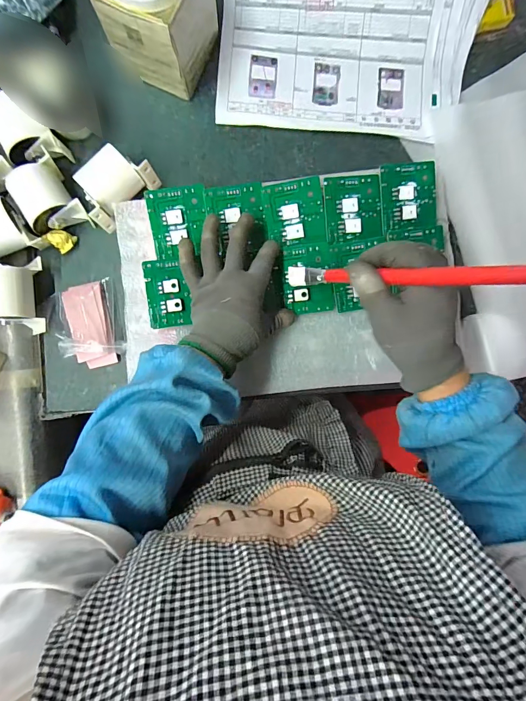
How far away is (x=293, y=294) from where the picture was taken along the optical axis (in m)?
0.444

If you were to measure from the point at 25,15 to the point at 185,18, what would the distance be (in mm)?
217

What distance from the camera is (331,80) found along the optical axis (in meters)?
0.502

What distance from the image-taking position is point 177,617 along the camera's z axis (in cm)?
16.6

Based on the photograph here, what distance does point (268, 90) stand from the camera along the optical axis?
49.8 centimetres

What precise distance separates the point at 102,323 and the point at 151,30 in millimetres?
343

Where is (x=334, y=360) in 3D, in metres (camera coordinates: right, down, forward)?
(0.090, 0.013, 0.450)

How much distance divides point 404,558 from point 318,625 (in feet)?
0.228

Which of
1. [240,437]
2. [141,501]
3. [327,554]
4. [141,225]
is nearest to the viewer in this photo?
[327,554]

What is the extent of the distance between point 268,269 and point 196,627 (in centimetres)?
32.9

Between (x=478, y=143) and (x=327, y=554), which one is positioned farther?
(x=478, y=143)

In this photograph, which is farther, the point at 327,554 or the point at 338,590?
the point at 327,554

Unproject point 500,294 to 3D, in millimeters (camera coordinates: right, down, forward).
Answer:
(320, -75, 482)

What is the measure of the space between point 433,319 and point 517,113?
425 millimetres

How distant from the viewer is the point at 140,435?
302 millimetres

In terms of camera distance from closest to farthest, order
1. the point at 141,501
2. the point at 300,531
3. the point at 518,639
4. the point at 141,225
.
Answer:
the point at 518,639
the point at 300,531
the point at 141,501
the point at 141,225

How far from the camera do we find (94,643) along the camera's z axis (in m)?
0.164

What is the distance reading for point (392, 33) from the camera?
1.659 feet

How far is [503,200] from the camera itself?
0.491 meters

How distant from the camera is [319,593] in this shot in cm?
18.0

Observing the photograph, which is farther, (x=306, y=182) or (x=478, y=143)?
(x=478, y=143)

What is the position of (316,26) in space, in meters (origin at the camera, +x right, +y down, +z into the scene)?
(0.076, -0.459, 0.505)

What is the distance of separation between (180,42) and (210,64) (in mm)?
94
